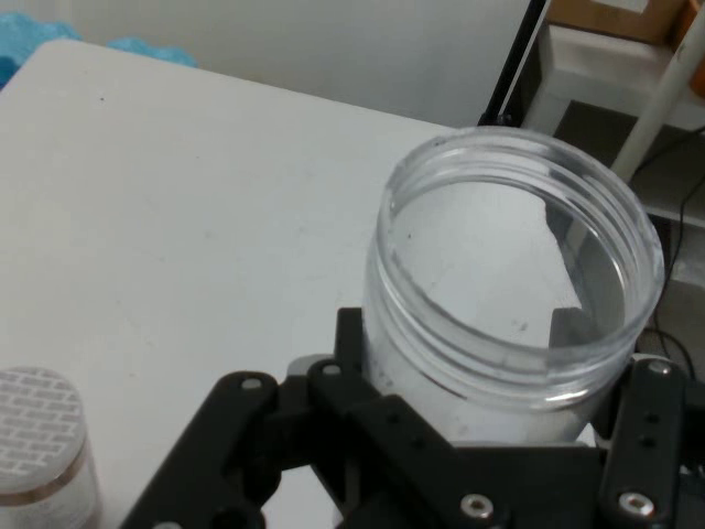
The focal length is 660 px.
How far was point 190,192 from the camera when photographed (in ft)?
2.104

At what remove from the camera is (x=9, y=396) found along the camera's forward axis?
0.351 m

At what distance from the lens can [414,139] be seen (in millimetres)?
762

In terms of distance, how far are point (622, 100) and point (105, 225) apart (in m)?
0.901

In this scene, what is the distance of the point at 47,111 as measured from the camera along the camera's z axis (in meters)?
0.679

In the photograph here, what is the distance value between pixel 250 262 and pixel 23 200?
8.18 inches

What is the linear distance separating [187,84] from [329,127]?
167 millimetres

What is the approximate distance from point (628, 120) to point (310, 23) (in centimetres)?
78.1

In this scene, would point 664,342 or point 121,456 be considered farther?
point 664,342

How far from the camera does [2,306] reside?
52.1 cm

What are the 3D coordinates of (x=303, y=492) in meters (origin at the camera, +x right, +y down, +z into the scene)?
(-0.035, 0.160, 0.468)

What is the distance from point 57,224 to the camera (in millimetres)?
586

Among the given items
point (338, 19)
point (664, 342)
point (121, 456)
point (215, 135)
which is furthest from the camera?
point (664, 342)

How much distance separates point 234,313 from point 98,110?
29.3 centimetres

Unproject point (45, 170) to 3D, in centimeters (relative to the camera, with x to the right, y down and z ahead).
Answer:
(-28.6, -8.7, 62.6)

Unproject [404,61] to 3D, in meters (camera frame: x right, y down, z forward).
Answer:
(0.087, -0.343, 1.132)

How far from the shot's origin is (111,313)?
53.5 centimetres

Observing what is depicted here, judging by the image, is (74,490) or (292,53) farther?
(292,53)

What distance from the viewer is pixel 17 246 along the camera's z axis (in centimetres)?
56.1

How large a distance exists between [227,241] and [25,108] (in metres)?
0.263

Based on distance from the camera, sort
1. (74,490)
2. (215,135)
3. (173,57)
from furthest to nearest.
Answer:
1. (173,57)
2. (215,135)
3. (74,490)

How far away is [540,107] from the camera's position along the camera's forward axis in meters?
1.182
